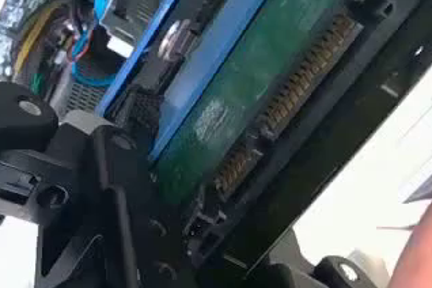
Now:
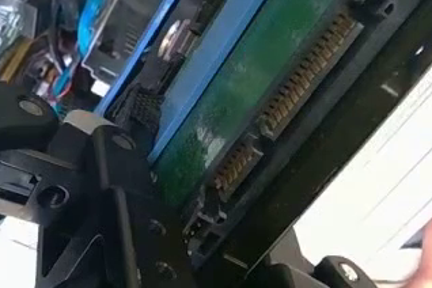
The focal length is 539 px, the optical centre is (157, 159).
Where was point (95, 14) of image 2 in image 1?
out of view
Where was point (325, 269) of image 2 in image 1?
on the gripper
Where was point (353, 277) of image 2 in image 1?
on the gripper
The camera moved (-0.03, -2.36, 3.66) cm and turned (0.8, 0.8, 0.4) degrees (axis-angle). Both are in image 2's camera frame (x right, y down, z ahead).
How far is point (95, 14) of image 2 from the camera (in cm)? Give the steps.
In image 1: out of view, so can't triangulate
Depth by eye ≈ 27.9 cm
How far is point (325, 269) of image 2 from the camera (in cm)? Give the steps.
In image 1: it moves with the camera, so can't triangulate
Depth by eye ≈ 11.6 cm
